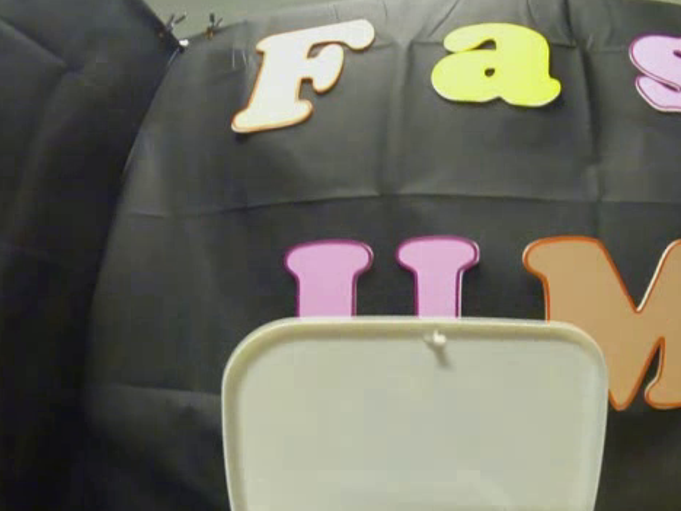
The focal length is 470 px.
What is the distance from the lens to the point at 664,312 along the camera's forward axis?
0.52 meters

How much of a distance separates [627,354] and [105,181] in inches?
38.74

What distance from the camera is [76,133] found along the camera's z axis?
0.75 metres

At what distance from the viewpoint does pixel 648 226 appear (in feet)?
1.84

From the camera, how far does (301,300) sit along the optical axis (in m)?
0.71

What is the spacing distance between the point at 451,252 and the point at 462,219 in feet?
0.19

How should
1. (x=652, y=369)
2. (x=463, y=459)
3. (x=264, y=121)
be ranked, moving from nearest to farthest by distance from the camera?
1. (x=463, y=459)
2. (x=652, y=369)
3. (x=264, y=121)

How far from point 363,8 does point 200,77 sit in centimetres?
38.6

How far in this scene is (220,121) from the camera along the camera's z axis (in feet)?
2.83

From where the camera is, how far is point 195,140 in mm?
869

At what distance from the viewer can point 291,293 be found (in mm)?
718

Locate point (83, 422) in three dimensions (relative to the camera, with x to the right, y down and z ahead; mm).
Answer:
(-528, 335, 757)

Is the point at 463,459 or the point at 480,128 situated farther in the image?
the point at 480,128

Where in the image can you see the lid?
(416, 462)

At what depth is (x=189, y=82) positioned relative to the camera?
939 mm

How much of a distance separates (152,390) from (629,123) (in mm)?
969

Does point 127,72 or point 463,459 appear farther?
point 127,72

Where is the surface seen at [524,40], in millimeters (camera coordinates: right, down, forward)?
(315, -484, 744)
